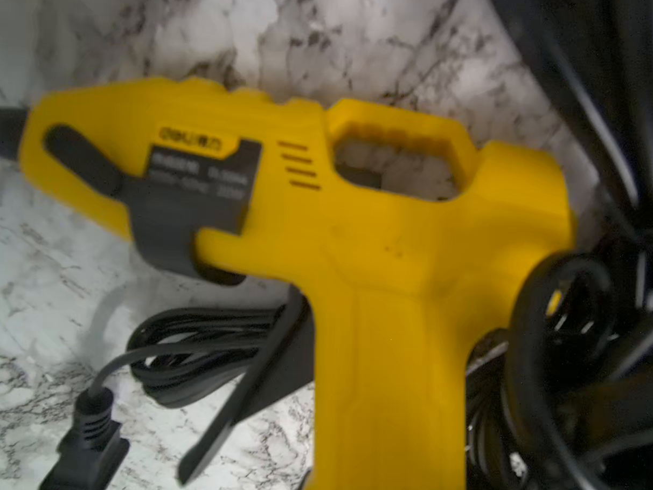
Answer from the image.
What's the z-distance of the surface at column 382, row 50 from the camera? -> 7.7 centimeters
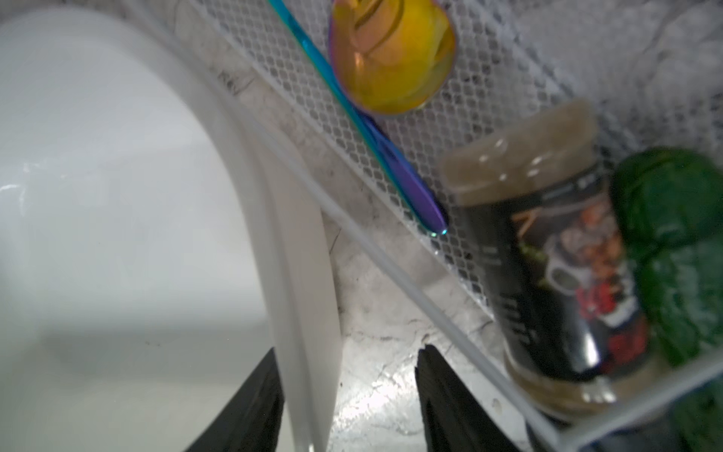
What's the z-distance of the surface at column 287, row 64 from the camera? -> 10.8 centimeters
